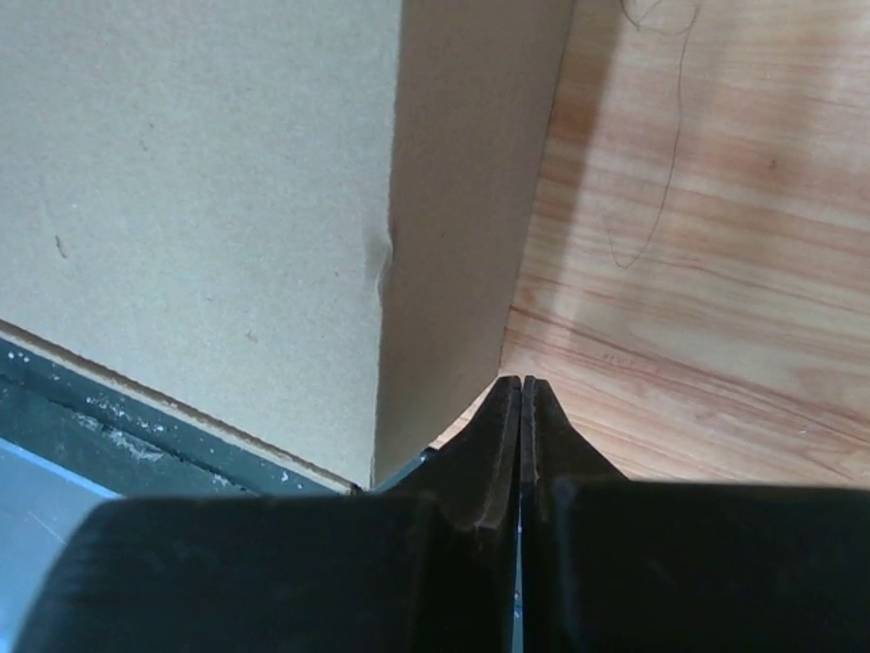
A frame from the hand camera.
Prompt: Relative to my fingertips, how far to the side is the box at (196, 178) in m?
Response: 0.055 to the left

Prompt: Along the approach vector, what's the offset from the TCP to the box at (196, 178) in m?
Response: 0.009

